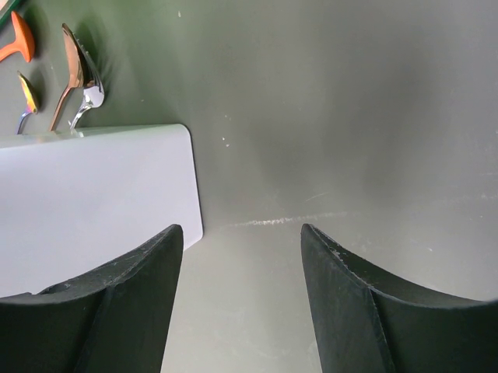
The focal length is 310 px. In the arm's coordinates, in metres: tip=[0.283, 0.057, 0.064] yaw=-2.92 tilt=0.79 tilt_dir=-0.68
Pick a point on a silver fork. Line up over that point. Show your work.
Silver fork: pixel (94, 95)
Going straight down, the gripper lands at: (287, 201)
Error right in the image ≈ -0.170 m
Error up in the image ≈ 0.065 m
Image right, in the arm's axes = (cos(yaw), sin(yaw)) = (cos(-2.92), sin(-2.92)) = (-0.976, -0.220)
Image up, in the arm's axes = (-sin(yaw), cos(yaw)) = (0.220, -0.976)
Move = error right · image right + error up · image up = -0.170 · (-0.976, -0.220) + 0.065 · (0.220, -0.976) = (0.180, -0.026) m
New position = tip + move = (0.283, 0.057) + (0.180, -0.026) = (0.463, 0.031) m
Distance to move = √(0.180² + (-0.026)²) = 0.182 m
Lined up to begin with (within 0.02 m)? 0.182 ≥ 0.02, so no
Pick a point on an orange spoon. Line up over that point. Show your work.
Orange spoon: pixel (23, 44)
Going straight down, the gripper lands at: (287, 201)
Error right in the image ≈ -0.256 m
Error up in the image ≈ 0.109 m
Image right, in the arm's axes = (cos(yaw), sin(yaw)) = (cos(-2.92), sin(-2.92)) = (-0.976, -0.220)
Image up, in the arm's axes = (-sin(yaw), cos(yaw)) = (0.220, -0.976)
Move = error right · image right + error up · image up = -0.256 · (-0.976, -0.220) + 0.109 · (0.220, -0.976) = (0.274, -0.050) m
New position = tip + move = (0.283, 0.057) + (0.274, -0.050) = (0.557, 0.007) m
Distance to move = √(0.274² + (-0.050)²) = 0.279 m
Lined up to begin with (within 0.02 m)? 0.279 ≥ 0.02, so no
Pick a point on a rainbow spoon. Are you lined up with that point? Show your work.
Rainbow spoon: pixel (32, 104)
Going straight down, the gripper lands at: (287, 201)
Error right in the image ≈ -0.271 m
Error up in the image ≈ 0.057 m
Image right, in the arm's axes = (cos(yaw), sin(yaw)) = (cos(-2.92), sin(-2.92)) = (-0.976, -0.220)
Image up, in the arm's axes = (-sin(yaw), cos(yaw)) = (0.220, -0.976)
Move = error right · image right + error up · image up = -0.271 · (-0.976, -0.220) + 0.057 · (0.220, -0.976) = (0.277, 0.004) m
New position = tip + move = (0.283, 0.057) + (0.277, 0.004) = (0.560, 0.061) m
Distance to move = √(0.277² + 0.004²) = 0.277 m
Lined up (within 0.02 m)? 0.277 ≥ 0.02, so no
